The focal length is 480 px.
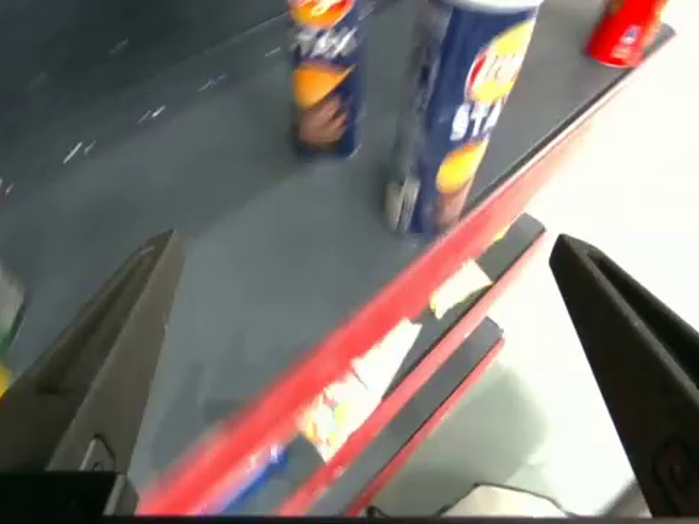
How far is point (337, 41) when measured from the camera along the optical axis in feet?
1.20

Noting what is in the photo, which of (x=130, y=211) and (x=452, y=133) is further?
(x=130, y=211)

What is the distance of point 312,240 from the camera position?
0.41 meters

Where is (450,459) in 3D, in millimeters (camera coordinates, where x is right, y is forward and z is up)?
(261, 1243, -509)

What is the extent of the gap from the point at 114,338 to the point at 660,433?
0.10 m

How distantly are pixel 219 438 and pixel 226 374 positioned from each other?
1.77 inches

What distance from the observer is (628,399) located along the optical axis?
97mm

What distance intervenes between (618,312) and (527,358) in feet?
4.50

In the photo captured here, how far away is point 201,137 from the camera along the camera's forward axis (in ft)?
1.62

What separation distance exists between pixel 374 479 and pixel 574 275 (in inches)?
43.00

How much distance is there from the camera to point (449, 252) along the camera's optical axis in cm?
42.8

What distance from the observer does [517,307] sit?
1.47 m

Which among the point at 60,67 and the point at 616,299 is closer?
the point at 616,299

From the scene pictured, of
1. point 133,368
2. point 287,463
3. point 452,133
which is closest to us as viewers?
point 133,368

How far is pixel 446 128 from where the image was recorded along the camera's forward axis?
1.047ft

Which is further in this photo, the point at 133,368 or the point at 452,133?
the point at 452,133

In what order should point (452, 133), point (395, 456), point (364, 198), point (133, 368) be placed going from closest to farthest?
point (133, 368), point (452, 133), point (364, 198), point (395, 456)

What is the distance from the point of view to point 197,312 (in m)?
0.37

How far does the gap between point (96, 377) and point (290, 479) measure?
663 mm

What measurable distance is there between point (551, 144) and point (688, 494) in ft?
1.51

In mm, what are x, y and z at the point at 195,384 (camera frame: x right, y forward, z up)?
(-107, 331, -86)

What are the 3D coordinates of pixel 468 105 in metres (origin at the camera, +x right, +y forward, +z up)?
(0.074, 0.305, 0.098)

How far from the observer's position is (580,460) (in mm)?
1236
